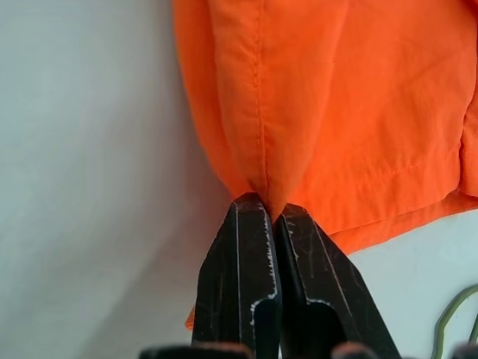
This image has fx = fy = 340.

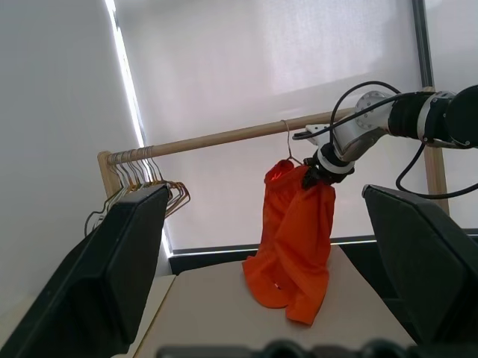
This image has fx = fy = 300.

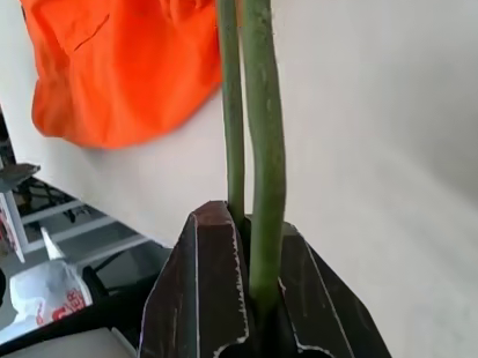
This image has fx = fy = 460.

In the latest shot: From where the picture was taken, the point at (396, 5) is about fifteen centimetres away.
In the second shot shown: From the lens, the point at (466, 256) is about six centimetres away.
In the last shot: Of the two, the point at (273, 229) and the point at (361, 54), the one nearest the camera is the point at (273, 229).
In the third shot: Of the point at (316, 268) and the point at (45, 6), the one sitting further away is the point at (45, 6).
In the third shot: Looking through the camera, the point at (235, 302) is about six centimetres away.
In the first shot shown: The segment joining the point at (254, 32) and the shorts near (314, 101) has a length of two centimetres.
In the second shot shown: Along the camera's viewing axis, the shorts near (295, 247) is sixty centimetres out.
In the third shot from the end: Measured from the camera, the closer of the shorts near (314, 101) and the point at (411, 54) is the shorts near (314, 101).
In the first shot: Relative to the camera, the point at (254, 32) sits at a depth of eight centimetres.
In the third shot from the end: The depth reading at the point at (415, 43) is fifteen centimetres.
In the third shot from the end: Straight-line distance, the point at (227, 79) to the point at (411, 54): eleven centimetres.
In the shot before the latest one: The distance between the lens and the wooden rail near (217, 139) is seventy-eight centimetres.
